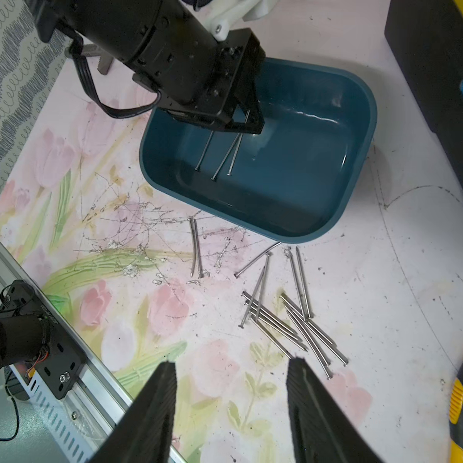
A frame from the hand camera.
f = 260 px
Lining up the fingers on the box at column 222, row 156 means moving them 0.5 inches left and 0.4 inches up.
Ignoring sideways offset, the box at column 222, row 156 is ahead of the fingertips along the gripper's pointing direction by 11.4 inches.
